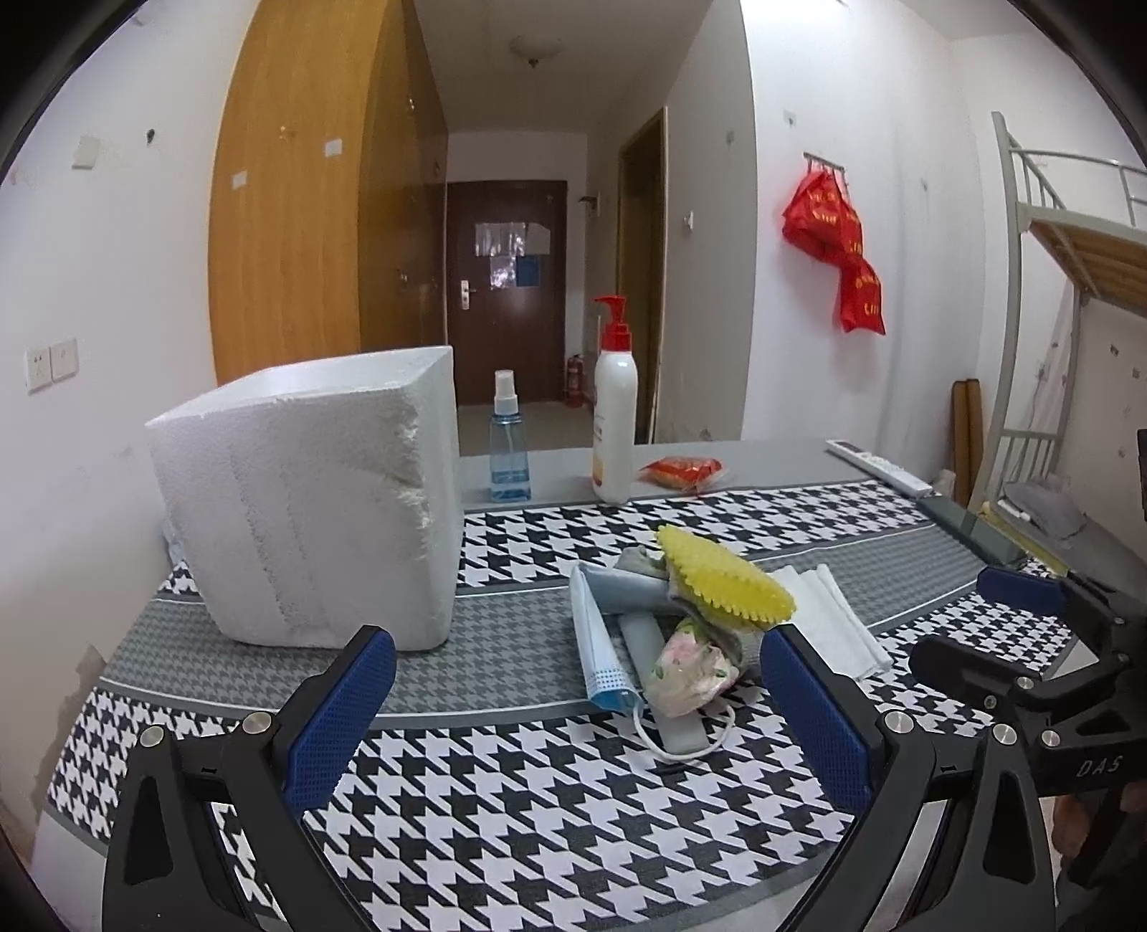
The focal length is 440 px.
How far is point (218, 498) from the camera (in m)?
0.184
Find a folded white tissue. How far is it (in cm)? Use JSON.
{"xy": [838, 616], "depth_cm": 26.9}
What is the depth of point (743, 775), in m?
0.173
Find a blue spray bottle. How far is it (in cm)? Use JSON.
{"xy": [510, 452], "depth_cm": 42.5}
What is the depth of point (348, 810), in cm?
14.7
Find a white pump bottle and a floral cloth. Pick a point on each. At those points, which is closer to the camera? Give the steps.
White pump bottle: at (614, 415), depth ≈ 39.7 cm
Floral cloth: at (692, 666), depth ≈ 19.0 cm
Depths: 19.0 < 39.7
Answer: floral cloth
